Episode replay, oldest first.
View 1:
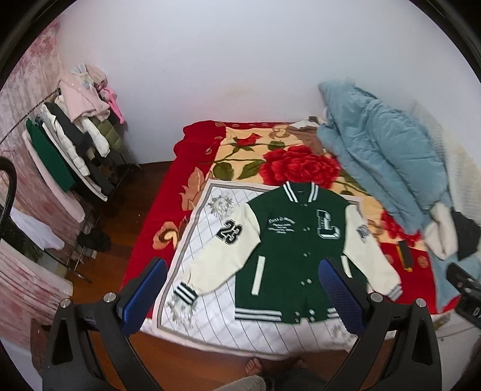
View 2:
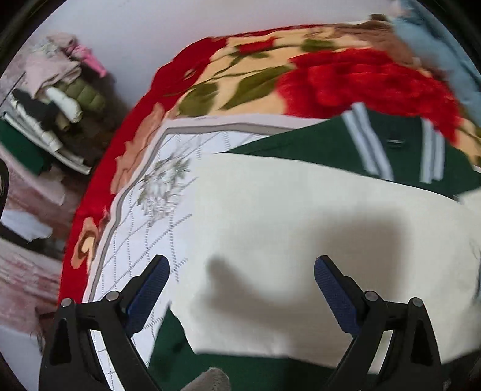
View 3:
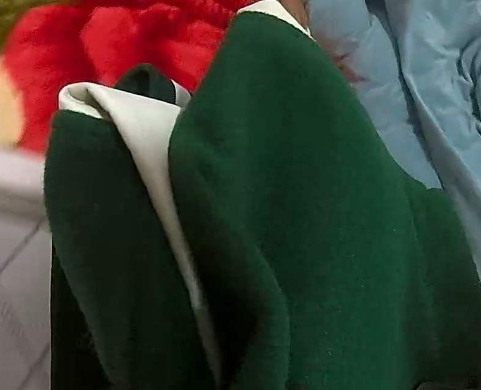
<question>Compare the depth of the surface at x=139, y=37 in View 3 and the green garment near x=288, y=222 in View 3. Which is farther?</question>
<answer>the surface at x=139, y=37 in View 3</answer>
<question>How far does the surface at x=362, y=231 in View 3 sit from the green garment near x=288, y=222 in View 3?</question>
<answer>3.1 cm</answer>
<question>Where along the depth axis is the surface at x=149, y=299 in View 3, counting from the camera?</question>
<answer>9.0 cm</answer>
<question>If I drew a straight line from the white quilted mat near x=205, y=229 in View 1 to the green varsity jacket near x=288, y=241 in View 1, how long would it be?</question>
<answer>36.5 cm</answer>
